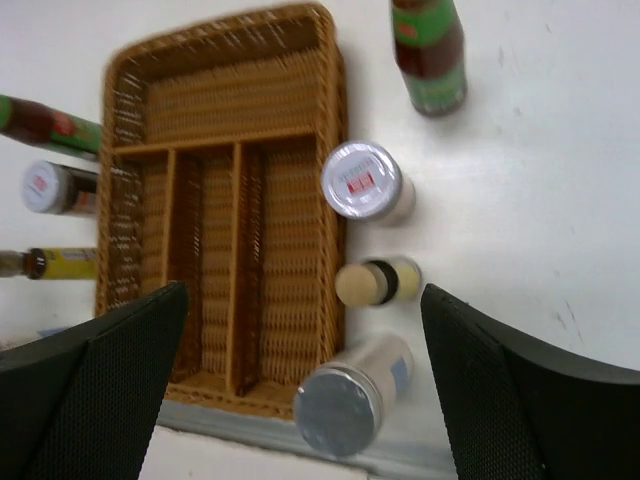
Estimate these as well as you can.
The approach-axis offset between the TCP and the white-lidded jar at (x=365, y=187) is 5.7 in.
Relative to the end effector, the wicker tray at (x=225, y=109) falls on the left.
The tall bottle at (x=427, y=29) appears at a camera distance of 9.8 in.
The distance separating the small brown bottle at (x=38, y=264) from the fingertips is 16.1 in.
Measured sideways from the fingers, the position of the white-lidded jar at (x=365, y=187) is 1.6 in right.
